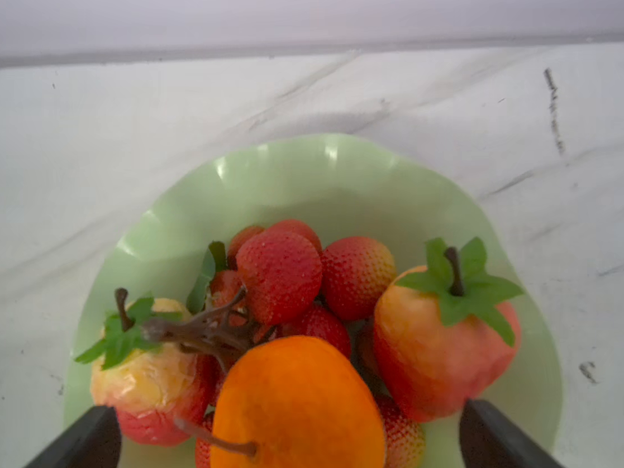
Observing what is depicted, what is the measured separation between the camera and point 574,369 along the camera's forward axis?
221mm

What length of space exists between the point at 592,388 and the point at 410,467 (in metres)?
0.111

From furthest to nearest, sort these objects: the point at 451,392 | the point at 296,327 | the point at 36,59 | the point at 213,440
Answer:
1. the point at 36,59
2. the point at 296,327
3. the point at 451,392
4. the point at 213,440

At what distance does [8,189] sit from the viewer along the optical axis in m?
0.310

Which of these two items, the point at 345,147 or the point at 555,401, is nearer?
the point at 555,401

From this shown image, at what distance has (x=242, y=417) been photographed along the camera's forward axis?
0.412 feet

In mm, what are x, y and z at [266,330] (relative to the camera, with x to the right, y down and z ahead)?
(-21, 40, 172)

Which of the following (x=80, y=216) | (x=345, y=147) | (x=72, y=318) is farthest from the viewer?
(x=80, y=216)

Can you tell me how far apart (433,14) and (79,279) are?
1.141 ft

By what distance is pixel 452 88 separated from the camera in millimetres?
292

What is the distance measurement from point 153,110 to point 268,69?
109 millimetres

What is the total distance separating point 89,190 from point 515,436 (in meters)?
0.323

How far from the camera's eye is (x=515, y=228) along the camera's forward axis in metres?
0.250

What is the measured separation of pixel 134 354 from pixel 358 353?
0.102 m

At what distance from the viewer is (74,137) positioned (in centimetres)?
32.2

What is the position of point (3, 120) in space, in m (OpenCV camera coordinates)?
(-0.302, -0.104, 0.340)

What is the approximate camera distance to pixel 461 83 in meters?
0.293

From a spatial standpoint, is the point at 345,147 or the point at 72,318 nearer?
the point at 345,147

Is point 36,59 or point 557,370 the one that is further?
point 36,59

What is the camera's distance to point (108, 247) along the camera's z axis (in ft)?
0.915

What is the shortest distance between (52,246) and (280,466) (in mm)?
264

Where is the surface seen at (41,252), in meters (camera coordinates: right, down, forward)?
(-0.214, 0.013, 0.284)

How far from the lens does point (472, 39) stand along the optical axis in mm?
326
